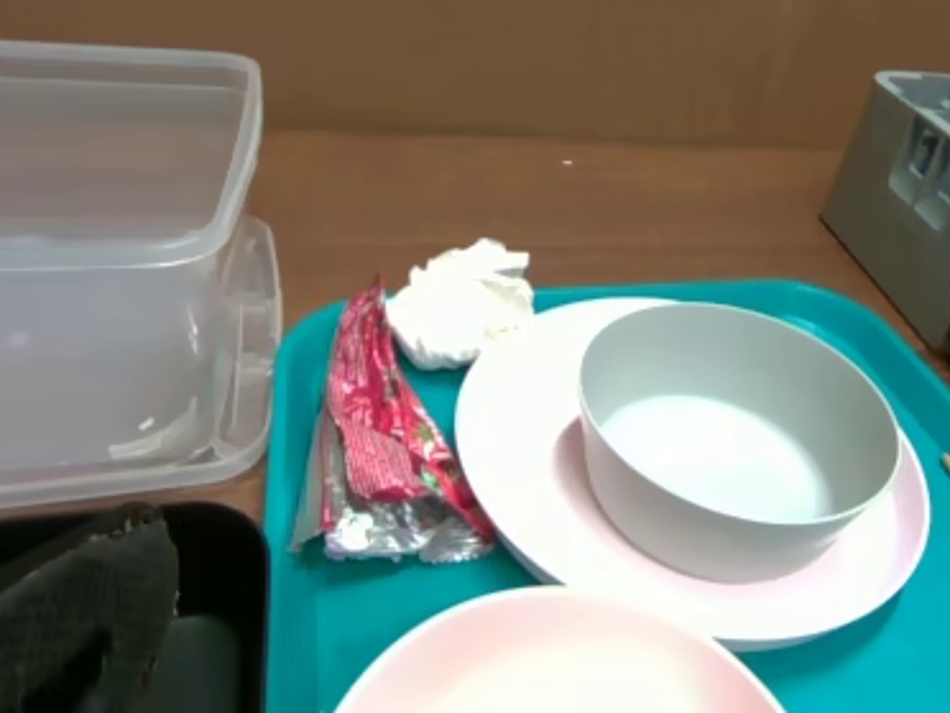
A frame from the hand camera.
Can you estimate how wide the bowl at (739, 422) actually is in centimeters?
around 11.4 centimetres
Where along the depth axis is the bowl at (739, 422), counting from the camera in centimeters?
around 36.1 centimetres
